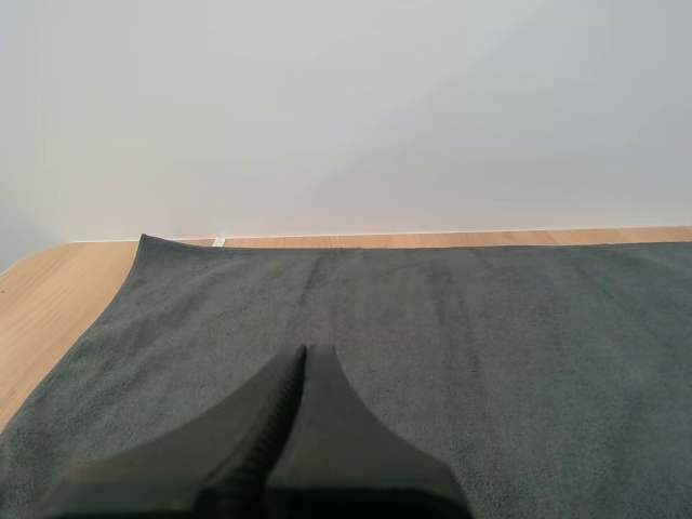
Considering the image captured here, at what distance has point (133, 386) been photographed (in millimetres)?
295

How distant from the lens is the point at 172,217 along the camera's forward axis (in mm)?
483

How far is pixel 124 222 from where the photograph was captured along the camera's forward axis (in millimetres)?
484

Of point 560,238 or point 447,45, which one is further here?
point 560,238

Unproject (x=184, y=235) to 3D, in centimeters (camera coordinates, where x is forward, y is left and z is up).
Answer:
(49.4, 19.9, 2.6)

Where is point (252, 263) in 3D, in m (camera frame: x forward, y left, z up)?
(0.440, 0.105, -0.007)

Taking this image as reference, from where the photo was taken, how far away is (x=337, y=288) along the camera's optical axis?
1.312ft

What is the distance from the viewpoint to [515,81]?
0.41 metres

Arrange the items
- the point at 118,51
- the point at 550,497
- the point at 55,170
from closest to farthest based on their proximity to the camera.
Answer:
the point at 550,497, the point at 118,51, the point at 55,170

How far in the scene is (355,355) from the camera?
31.7cm

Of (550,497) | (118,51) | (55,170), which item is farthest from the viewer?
(55,170)

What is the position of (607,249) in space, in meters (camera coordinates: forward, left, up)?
(0.451, -0.275, 0.008)

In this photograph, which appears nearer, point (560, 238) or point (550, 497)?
point (550, 497)

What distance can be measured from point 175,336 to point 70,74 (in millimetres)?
275

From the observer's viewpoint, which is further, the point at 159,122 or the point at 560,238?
the point at 560,238

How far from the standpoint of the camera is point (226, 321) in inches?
14.08

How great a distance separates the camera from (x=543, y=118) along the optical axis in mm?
427

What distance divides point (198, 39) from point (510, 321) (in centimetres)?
37.5

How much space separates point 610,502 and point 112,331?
365mm

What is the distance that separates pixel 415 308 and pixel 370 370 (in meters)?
0.09

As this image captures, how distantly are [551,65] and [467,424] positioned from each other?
1.119ft

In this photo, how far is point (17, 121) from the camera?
1.375ft

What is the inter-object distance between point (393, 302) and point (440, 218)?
15.4 centimetres
